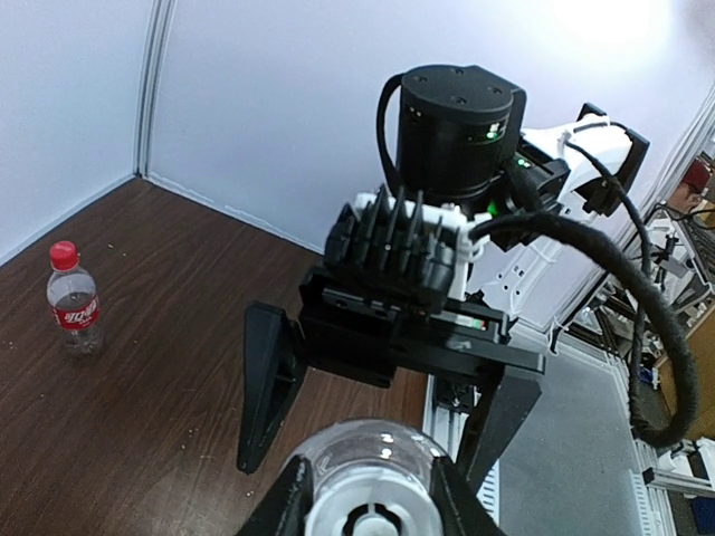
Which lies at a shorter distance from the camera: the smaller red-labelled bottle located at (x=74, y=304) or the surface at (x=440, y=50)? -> The smaller red-labelled bottle located at (x=74, y=304) is closer.
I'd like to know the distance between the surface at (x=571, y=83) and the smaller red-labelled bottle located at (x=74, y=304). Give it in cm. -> It's about 77 cm.
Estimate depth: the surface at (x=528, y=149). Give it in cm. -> The surface at (x=528, y=149) sits about 26 cm away.
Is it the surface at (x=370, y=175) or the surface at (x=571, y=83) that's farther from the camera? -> I'd go with the surface at (x=370, y=175).
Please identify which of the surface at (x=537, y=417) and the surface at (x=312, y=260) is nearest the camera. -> Closer: the surface at (x=537, y=417)
